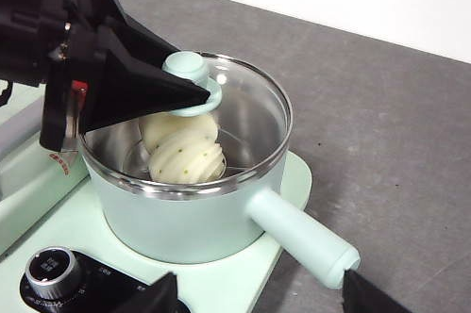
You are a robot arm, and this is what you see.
<question>The smooth bun seen at (162, 127) sideways from the fingers: how far, in inches?</question>
<answer>3.0 in to the left</answer>
<question>To get my fingers lined up with the steamer seen at (186, 214), which way and how far do I move sideways, in inches?</question>
<answer>2.0 in to the left</answer>
<question>How far is it from the fingertips to the pleated bun seen at (186, 158), in inches?</question>
<answer>8.0 in</answer>
<question>If we only count the gripper's forward direction, how far is the smooth bun seen at (162, 127) from the fingertips, in inches?</question>
<answer>8.9 in</answer>
